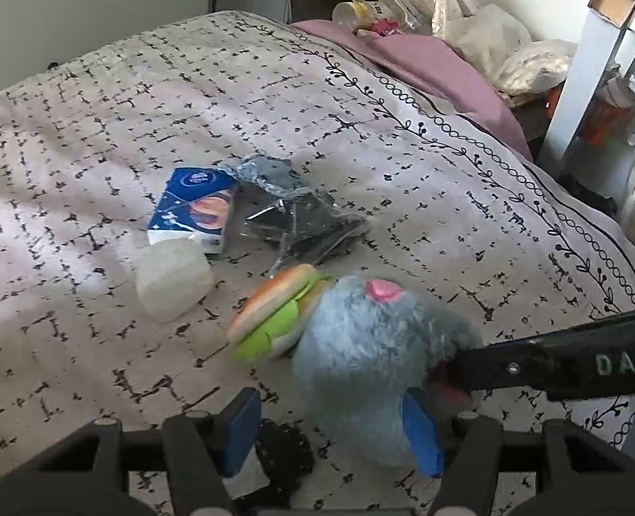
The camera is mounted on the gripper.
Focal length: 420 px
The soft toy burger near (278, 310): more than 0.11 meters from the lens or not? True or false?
True.
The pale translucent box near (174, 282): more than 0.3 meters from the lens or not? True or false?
False.
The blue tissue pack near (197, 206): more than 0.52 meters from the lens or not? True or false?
False.
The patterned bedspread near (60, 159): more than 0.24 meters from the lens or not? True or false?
True.
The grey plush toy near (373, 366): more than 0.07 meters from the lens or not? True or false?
True.
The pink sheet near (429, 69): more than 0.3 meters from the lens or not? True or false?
True.
